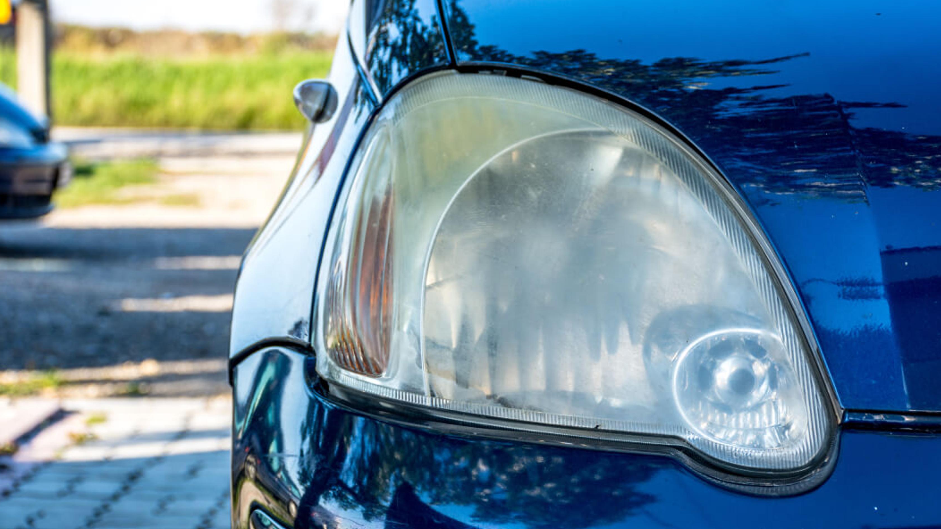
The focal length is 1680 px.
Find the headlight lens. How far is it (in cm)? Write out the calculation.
Pixel: (563, 280)
Opposite edges: (345, 185), (829, 404)
Apparent size = √((829 - 345)² + (404 - 185)²) = 531 px
Actual size ≈ 44.3 cm
Distance = focal length · actual size / apparent size = 1680 · 44.3 / 531 = 140.2 cm
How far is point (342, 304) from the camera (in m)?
1.450
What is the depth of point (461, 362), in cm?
139.3
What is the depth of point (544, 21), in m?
1.478
